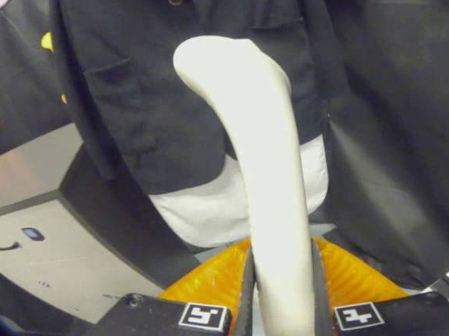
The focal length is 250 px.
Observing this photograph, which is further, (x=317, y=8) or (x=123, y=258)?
(x=123, y=258)

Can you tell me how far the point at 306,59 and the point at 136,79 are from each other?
0.265 m

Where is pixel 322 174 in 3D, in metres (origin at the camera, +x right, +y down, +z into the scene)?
(0.181, 0.016, 0.449)

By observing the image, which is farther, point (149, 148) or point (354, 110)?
point (354, 110)

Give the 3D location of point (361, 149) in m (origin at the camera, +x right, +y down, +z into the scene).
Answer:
(0.469, -0.065, 0.781)

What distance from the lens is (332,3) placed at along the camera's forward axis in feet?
1.609

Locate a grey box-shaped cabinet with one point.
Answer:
(30, 222)

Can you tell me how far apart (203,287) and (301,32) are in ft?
1.310

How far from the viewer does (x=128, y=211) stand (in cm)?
49.1

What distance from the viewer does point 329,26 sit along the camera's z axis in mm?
354

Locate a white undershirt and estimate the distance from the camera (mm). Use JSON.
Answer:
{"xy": [226, 207], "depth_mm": 446}

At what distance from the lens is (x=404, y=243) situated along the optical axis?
78.7 centimetres

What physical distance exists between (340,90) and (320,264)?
16.67 inches

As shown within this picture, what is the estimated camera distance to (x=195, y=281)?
0.104 meters

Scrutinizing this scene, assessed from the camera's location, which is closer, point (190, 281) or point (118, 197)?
point (190, 281)

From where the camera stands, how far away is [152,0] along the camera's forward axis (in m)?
0.268

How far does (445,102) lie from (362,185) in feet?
1.871

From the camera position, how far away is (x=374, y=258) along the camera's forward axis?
101.7cm

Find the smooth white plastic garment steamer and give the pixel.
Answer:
[262, 168]

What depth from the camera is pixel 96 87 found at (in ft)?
1.042
